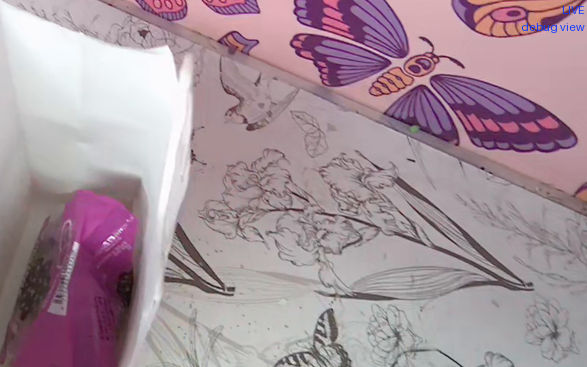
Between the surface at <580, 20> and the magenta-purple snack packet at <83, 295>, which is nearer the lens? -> the magenta-purple snack packet at <83, 295>
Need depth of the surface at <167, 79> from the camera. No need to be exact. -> 0.28 metres, roughly.
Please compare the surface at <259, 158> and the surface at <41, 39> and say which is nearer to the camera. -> The surface at <41, 39>, it seems.
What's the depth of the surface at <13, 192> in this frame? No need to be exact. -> Around 0.36 metres.
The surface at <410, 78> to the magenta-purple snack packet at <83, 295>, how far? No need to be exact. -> I get 0.48 metres.
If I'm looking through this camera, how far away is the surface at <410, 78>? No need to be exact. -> Roughly 0.64 metres.
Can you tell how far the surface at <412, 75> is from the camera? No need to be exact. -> Approximately 0.64 metres.
